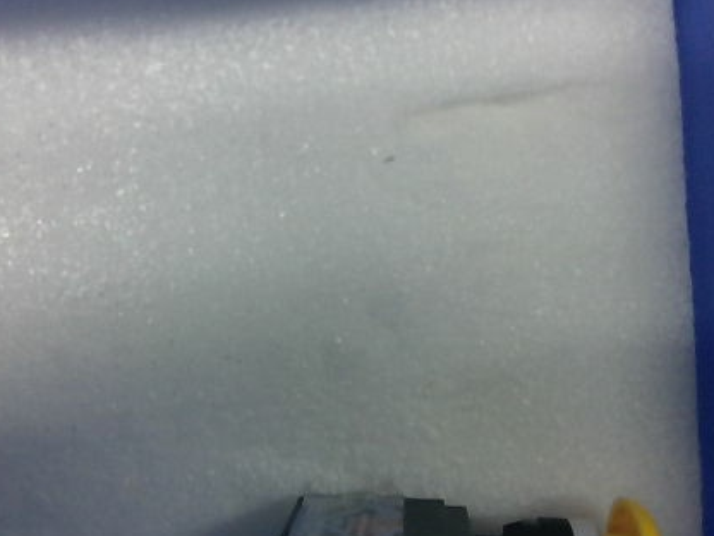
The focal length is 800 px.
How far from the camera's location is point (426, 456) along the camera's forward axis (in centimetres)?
18.6

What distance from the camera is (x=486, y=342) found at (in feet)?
0.606

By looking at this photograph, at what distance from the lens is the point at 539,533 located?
163 mm

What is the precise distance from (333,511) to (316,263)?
0.056m

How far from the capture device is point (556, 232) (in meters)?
0.183

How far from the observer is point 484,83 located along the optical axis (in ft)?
0.598

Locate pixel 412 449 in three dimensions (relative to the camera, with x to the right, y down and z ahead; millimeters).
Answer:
(13, 43, 186)

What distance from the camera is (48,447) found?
0.620ft

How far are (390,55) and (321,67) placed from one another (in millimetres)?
16

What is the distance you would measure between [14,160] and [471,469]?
0.417 ft

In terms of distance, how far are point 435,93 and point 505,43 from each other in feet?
0.064

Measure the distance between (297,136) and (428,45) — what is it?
36 millimetres

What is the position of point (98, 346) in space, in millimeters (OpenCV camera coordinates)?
(-60, 18, 188)

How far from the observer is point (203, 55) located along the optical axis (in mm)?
184

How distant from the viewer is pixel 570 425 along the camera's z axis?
0.185 metres

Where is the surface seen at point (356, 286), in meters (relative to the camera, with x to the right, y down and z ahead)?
(0.000, 0.004, 0.185)

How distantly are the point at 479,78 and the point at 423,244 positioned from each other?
1.58 inches

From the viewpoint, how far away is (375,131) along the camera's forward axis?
0.183 m
